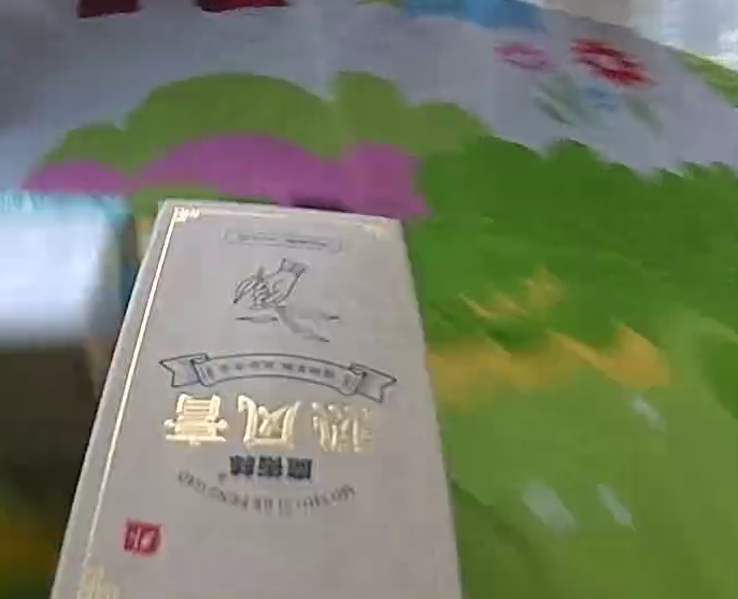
**Question:** How far does the spot at [41, 39] lie from the point of view of this shot in inches? Round it.
**Answer:** 10 inches.

**Question:** How far from the camera would you say the spot at [283, 69] is in inches? Round it.
**Answer:** 11 inches.

**Question:** what's the real distance the spot at [452, 541] to the spot at [286, 279]
[inches] Round it.
**Answer:** 2 inches.

**Question:** Estimate the distance between the camera and the spot at [286, 279]. [inches] Round it.
**Answer:** 5 inches.

**Question:** Depth-wise, the spot at [452, 541] or the spot at [272, 336]: which comes first?
**Answer:** The spot at [452, 541].

**Question:** Could you tell me how far apart the spot at [272, 336] and the spot at [283, 69] really are in inches? Round it.
**Answer:** 8 inches.

**Question:** Which of the spot at [653, 557] and the spot at [292, 160] is at the greater distance from the camera?
**Answer:** The spot at [292, 160].

